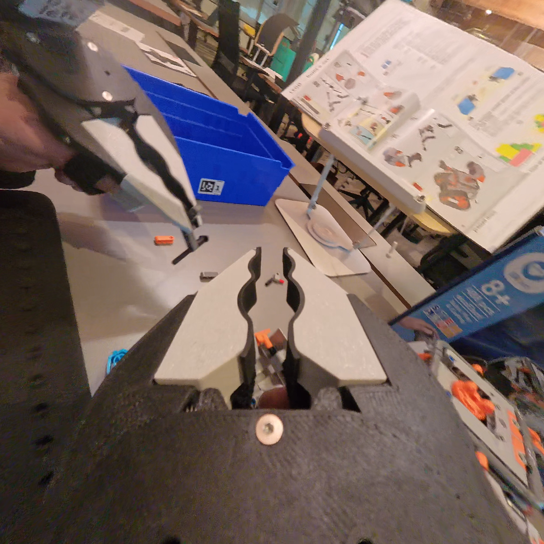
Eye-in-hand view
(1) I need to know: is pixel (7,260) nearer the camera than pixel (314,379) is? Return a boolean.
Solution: False
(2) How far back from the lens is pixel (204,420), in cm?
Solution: Somewhere near 5.1 centimeters.
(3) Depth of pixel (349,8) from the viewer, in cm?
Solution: It's 163.5 centimeters away.
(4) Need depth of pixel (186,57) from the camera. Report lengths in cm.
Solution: About 108.5 centimeters.
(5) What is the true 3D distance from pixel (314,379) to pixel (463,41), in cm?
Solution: That's roughly 61.5 centimeters.
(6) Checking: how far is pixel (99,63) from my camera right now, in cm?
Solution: About 17.6 centimeters from the camera.
